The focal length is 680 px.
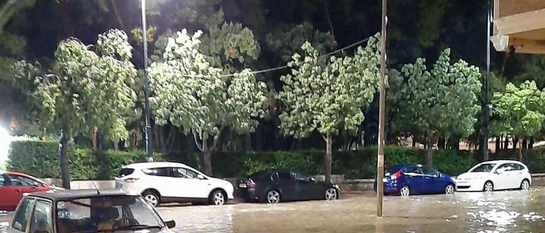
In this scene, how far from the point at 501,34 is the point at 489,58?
19.5 metres

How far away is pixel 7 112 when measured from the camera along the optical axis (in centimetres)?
3314

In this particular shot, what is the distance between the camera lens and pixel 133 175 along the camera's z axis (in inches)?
862

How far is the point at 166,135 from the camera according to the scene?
3427cm

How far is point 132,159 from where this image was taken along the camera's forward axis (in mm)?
28676

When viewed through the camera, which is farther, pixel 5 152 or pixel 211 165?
pixel 211 165

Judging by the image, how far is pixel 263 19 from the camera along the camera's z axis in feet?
112

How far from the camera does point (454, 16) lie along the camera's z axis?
3984 cm

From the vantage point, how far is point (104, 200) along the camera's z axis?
8.90 metres

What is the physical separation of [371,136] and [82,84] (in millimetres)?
20123

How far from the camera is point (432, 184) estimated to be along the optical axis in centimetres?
2859

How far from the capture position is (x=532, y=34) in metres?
16.8

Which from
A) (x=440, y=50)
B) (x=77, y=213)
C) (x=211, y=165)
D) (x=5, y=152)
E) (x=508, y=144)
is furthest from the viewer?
(x=508, y=144)

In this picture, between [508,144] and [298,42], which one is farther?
[508,144]

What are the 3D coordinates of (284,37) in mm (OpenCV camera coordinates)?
(580, -3852, 32753)

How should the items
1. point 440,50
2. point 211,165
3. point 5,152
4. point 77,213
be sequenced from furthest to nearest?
point 440,50 → point 211,165 → point 5,152 → point 77,213

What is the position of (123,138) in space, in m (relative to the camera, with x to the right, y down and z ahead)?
(-5.75, 0.83, 25.92)

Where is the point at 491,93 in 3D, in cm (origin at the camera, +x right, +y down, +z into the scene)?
(1160, -124, 3602)

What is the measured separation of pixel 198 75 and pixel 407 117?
36.6ft

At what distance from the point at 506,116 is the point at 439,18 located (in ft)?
20.7

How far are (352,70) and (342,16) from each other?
779 cm

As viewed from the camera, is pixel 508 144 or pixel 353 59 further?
pixel 508 144

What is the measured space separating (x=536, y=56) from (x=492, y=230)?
80.4ft
